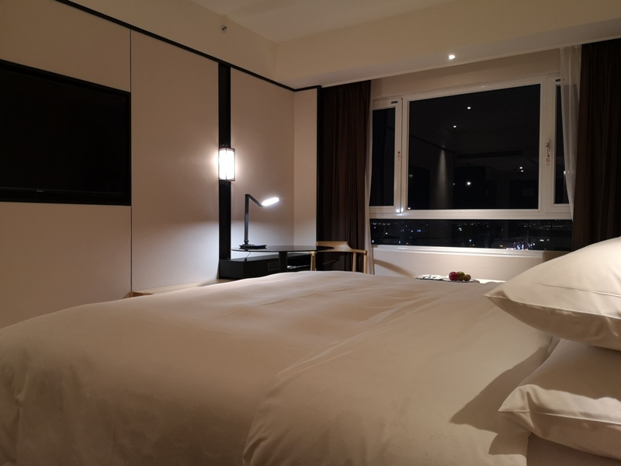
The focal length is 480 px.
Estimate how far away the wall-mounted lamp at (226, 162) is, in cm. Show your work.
Endpoints: (226, 147), (226, 181)
Real size ≈ 27.8 cm
Apparent size = 181 − 147 = 34 px
Depth = focal length × real size ÷ apparent size = 480 × 27.8 ÷ 34 = 392.5 cm
